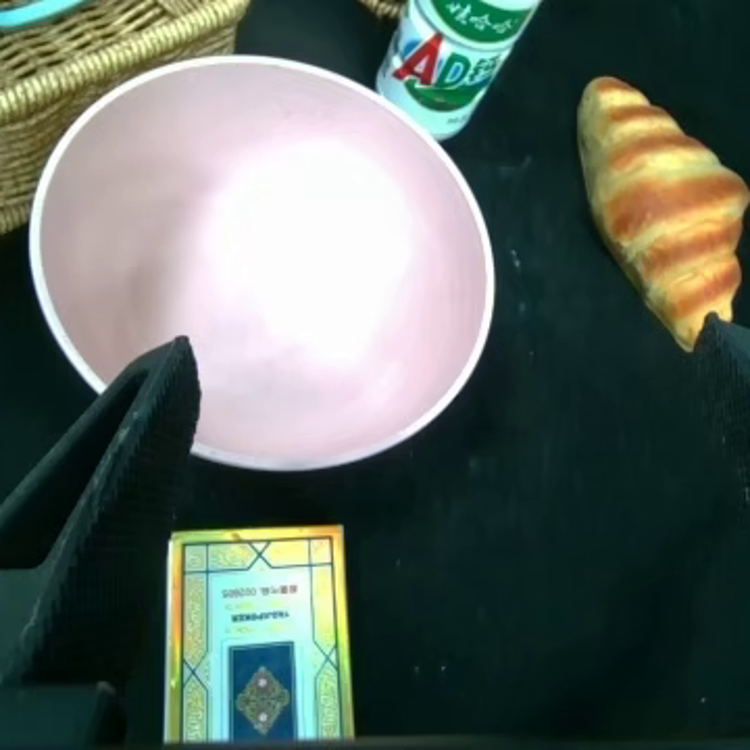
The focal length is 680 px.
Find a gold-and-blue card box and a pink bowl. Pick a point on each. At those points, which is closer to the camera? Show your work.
Gold-and-blue card box: pixel (259, 617), depth ≈ 22.6 cm
Pink bowl: pixel (259, 226), depth ≈ 27.9 cm
Compare the depths: 22.6 < 27.9
Closer to the camera: gold-and-blue card box
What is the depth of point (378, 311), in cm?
27.5
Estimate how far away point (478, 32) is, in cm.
28.3
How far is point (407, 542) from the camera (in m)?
0.266
